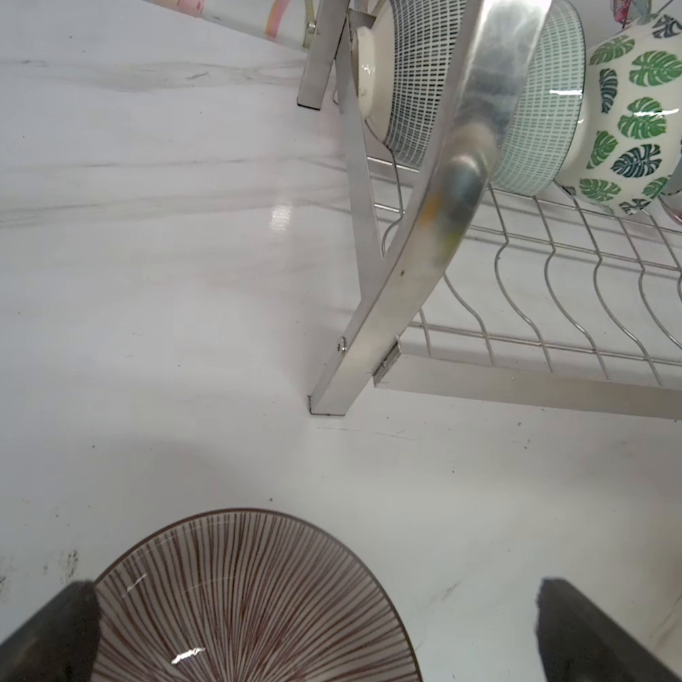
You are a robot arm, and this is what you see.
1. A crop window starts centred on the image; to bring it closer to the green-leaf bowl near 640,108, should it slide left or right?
Right
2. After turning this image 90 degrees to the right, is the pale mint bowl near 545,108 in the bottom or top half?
Bottom
